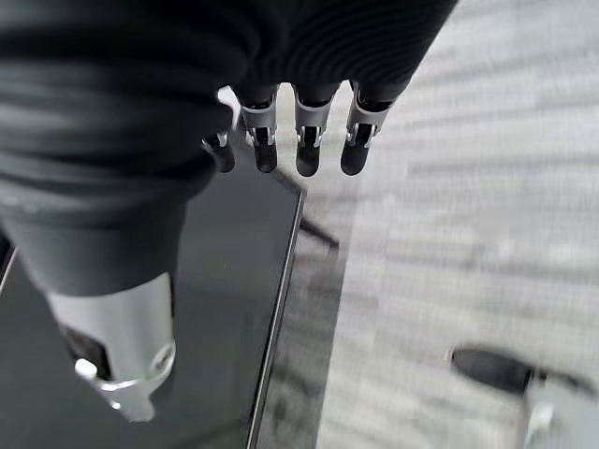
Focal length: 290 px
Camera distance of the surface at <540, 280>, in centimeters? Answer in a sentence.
Along the camera's viewing axis, the surface at <540, 280> is 50.2 centimetres out.
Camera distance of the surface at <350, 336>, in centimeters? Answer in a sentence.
Along the camera's viewing axis, the surface at <350, 336> is 65.6 centimetres out.
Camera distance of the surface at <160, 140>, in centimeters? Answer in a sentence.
Along the camera's viewing axis, the surface at <160, 140> is 6.0 centimetres out.
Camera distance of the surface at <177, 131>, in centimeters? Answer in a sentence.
Along the camera's viewing axis, the surface at <177, 131> is 6.3 centimetres out.
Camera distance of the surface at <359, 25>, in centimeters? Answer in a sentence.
Along the camera's viewing axis, the surface at <359, 25> is 6.9 centimetres out.
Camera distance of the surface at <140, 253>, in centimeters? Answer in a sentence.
Along the camera's viewing axis, the surface at <140, 253> is 6.4 centimetres out.
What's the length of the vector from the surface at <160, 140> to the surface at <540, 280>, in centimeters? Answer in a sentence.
The distance separating the surface at <160, 140> and the surface at <540, 280> is roughly 64.8 centimetres.
